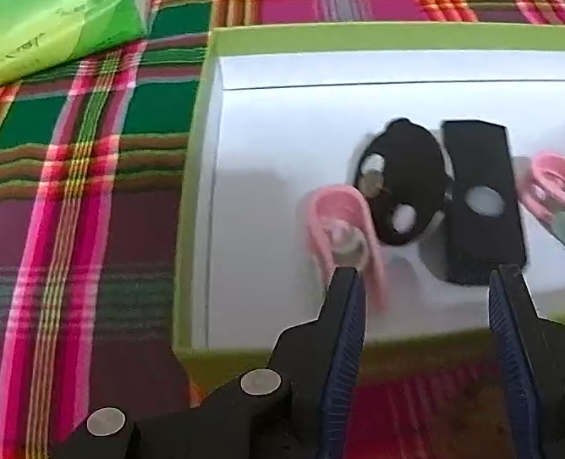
Give me the depth of the surface at (349, 257). [cm]
=> 17.2 centimetres
Compare the surface at (305, 355) with the surface at (90, 17): which one is closer to the camera?
=> the surface at (305, 355)
Tell me the distance from the viewpoint to the surface at (63, 188). [cm]
=> 21.8 centimetres
If I'm looking through this camera, how far away is the surface at (196, 213)? [cm]
=> 17.6 centimetres
Report the depth value at the surface at (427, 138). [cm]
=> 17.7 centimetres
